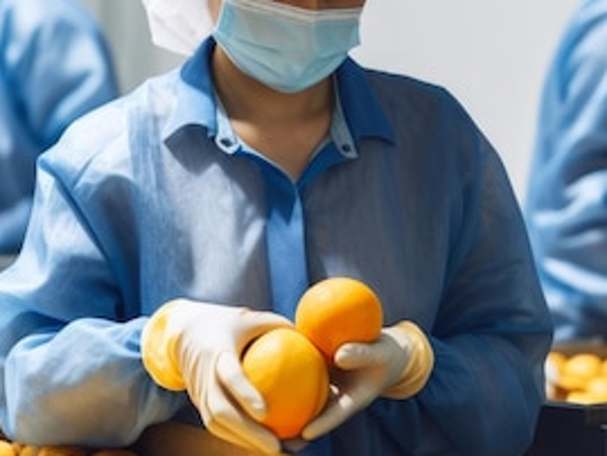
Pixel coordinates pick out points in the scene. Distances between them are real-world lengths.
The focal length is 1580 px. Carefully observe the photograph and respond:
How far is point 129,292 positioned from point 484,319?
48cm

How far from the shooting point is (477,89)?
5433 millimetres

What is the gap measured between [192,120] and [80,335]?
12.3 inches

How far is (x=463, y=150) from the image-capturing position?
216 cm

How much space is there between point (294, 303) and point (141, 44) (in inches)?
195

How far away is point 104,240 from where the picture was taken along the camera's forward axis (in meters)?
2.05

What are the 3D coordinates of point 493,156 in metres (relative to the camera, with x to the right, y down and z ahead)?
(0.26, -0.10, 2.18)

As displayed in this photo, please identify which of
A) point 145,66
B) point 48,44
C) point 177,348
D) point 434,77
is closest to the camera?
point 177,348

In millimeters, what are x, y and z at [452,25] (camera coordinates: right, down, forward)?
(506, -690, 5447)

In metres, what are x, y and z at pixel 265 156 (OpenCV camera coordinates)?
(-0.05, -0.09, 2.05)

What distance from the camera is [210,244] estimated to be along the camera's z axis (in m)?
2.03

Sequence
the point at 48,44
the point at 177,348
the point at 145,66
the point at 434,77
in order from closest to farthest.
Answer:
1. the point at 177,348
2. the point at 48,44
3. the point at 434,77
4. the point at 145,66

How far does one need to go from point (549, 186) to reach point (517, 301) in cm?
136

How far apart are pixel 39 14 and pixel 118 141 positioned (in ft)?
8.42

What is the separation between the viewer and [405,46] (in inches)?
219

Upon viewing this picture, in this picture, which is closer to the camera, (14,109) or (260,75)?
(260,75)

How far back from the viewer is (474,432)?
205 centimetres

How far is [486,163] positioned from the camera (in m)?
2.17

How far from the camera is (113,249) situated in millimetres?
2063

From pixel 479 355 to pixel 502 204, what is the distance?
0.22 meters

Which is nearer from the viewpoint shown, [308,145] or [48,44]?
[308,145]

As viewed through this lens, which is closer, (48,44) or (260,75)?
(260,75)

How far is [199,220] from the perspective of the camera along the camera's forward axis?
79.8 inches
